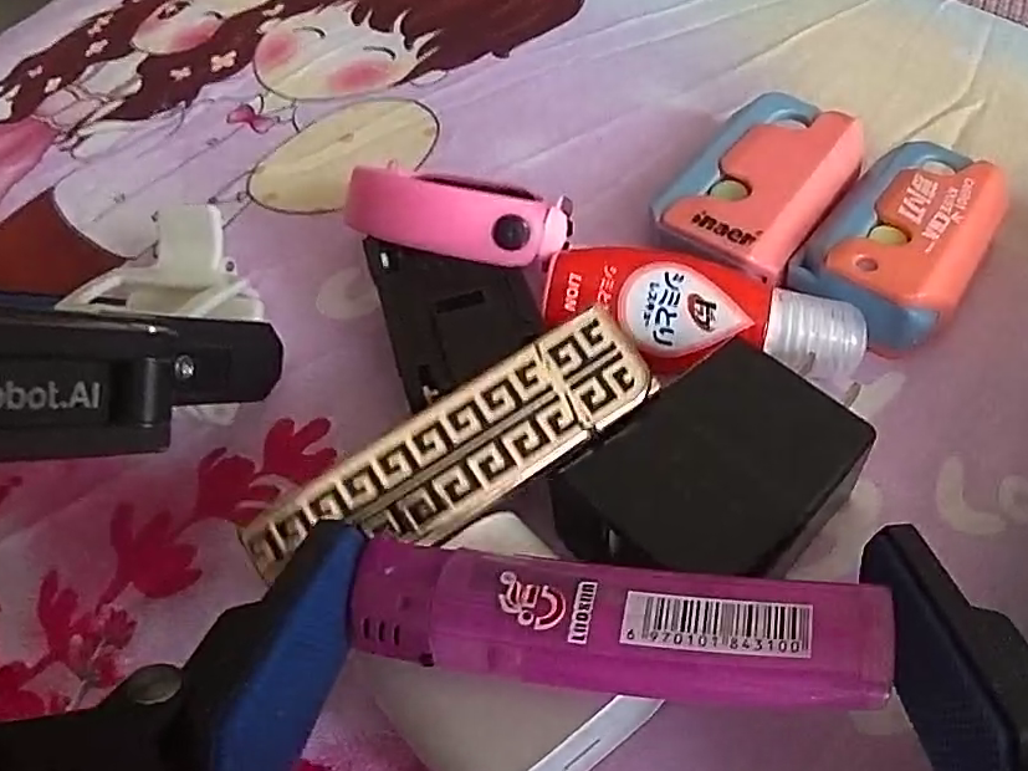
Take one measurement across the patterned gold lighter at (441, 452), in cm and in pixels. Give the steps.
Real size ≈ 2.1 cm
Endpoints: (416, 414), (483, 515)
Apparent size = √((483 − 416)² + (515 − 414)²) = 121 px
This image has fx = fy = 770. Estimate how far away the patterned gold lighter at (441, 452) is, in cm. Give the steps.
Distance from the camera = focal length × real size ÷ apparent size = 770 × 2.1 ÷ 121 = 13.4 cm
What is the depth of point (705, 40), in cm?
28.0
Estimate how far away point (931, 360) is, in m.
0.176
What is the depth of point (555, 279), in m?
0.177
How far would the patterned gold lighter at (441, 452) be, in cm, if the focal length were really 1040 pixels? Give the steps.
Distance from the camera = focal length × real size ÷ apparent size = 1040 × 2.1 ÷ 121 = 18.0 cm
